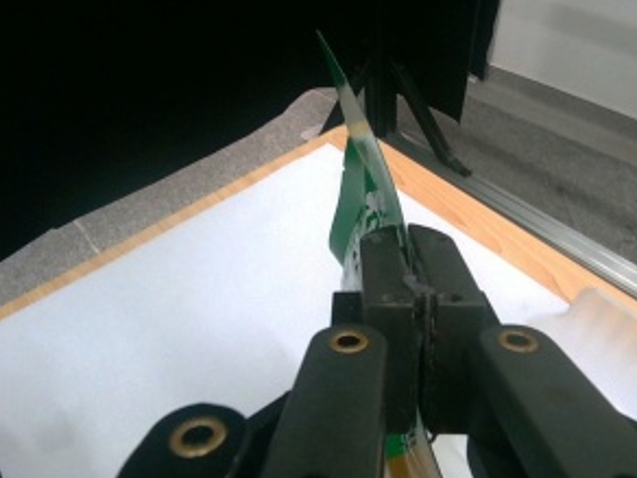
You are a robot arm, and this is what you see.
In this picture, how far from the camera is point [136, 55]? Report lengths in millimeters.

1181 millimeters

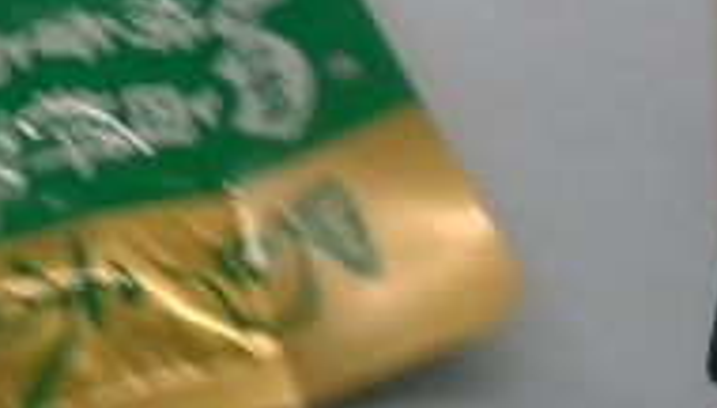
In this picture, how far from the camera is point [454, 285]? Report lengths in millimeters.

180 millimeters

